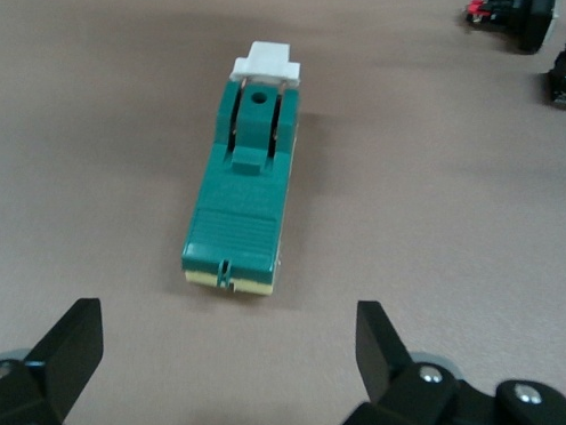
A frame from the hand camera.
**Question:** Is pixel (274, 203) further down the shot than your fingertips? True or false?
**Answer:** false

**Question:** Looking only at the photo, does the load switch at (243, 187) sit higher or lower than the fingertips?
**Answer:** higher

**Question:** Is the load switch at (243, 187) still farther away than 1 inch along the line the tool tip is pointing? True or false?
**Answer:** true

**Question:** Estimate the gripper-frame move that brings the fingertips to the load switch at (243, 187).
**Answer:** 0.4 cm to the right, 4.2 cm up, 6.3 cm forward

